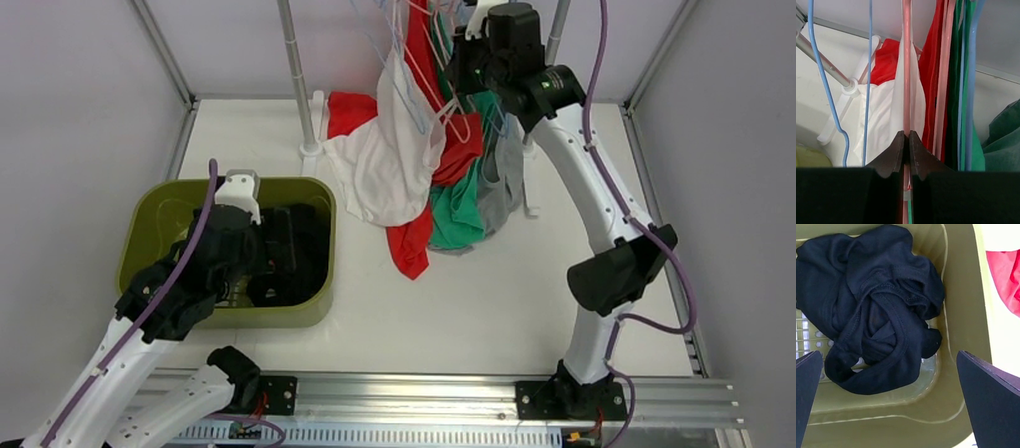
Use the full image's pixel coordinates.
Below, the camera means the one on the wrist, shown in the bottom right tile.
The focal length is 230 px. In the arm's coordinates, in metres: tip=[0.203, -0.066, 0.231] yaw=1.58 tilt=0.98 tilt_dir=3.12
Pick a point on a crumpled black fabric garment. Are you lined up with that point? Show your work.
Crumpled black fabric garment: pixel (868, 307)
Spot straight below the gripper: (885, 353)
Gap right in the image ~ -0.020 m
Gap up in the image ~ 0.055 m
Image right, in the arm's axes = (cos(yaw), sin(yaw)) = (cos(1.58), sin(1.58)) = (-0.009, 1.000)
Image up, in the arm's axes = (-sin(yaw), cos(yaw)) = (-1.000, -0.009)
Move = gap right * image right + gap up * image up = -0.020 * (-0.009, 1.000) + 0.055 * (-1.000, -0.009) = (-0.055, -0.020) m
Target = tip + move = (0.203, -0.066) + (-0.055, -0.020) = (0.148, -0.086) m
Length of the move = sqrt((-0.055)**2 + (-0.020)**2) = 0.059 m
Lined up (within 0.02 m)? 0.059 >= 0.02, so no
